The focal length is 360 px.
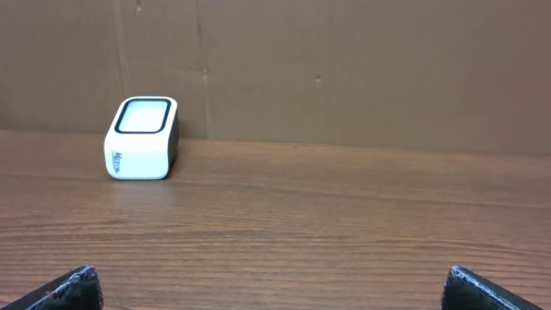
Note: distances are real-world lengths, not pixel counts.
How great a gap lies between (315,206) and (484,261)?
19.3 cm

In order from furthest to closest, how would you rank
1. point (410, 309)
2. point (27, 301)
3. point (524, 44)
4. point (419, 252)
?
point (524, 44) > point (419, 252) > point (410, 309) > point (27, 301)

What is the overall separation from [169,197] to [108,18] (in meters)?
0.33

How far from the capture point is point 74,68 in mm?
615

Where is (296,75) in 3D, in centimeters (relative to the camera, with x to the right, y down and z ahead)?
(3.4, -13.1, 58.9)

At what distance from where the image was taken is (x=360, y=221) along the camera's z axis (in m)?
0.43

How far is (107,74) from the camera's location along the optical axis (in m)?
0.61

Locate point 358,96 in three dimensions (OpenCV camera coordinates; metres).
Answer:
(0.139, -0.098, 0.595)

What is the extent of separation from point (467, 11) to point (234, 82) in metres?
0.37

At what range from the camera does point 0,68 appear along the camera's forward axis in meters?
0.63

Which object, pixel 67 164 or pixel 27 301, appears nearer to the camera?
pixel 27 301

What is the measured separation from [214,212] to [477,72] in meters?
0.46

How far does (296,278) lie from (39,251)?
27.1 cm

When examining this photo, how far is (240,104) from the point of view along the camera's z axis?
24.32 inches

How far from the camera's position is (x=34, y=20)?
0.59 m

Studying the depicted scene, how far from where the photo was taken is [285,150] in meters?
0.61

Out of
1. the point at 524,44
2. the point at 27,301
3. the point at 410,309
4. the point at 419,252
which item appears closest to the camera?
the point at 27,301

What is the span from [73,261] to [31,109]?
44.3 centimetres

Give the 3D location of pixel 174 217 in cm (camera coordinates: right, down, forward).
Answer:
(-12.3, 7.6, 42.6)

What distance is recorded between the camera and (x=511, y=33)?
1.749 feet

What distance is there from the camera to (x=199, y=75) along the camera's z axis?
1.976ft

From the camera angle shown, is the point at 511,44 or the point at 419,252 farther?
the point at 511,44

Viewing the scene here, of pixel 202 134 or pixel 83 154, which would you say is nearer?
pixel 83 154
